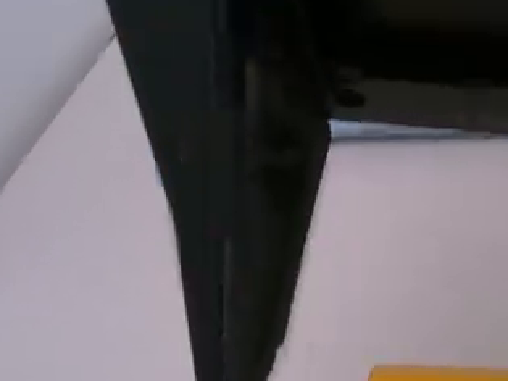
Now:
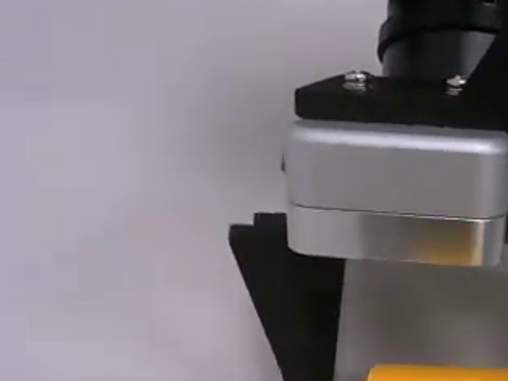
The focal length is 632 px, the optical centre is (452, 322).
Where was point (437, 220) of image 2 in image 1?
moved
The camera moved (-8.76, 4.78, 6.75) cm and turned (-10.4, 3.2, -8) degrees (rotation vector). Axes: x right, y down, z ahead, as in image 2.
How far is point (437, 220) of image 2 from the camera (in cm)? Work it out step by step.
Match in image 1: it moved, so can't triangulate
Depth by eye ≈ 12.5 cm
